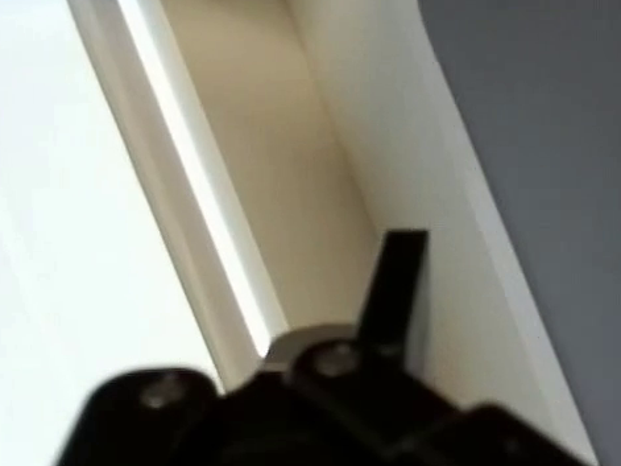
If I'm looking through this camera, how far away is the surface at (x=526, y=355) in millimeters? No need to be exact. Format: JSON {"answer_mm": 723}
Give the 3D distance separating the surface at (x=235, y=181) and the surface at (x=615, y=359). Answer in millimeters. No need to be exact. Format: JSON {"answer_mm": 614}
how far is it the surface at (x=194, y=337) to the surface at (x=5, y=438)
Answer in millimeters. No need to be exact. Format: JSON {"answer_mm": 162}
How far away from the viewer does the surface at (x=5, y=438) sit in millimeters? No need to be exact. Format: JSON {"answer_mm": 846}
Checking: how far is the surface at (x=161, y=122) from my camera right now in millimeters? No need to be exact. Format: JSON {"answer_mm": 890}
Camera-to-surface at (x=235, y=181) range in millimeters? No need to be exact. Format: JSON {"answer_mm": 825}
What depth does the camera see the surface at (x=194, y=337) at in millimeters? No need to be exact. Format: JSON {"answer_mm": 898}
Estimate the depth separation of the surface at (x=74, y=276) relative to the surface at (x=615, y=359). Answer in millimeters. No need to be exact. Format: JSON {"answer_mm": 638}
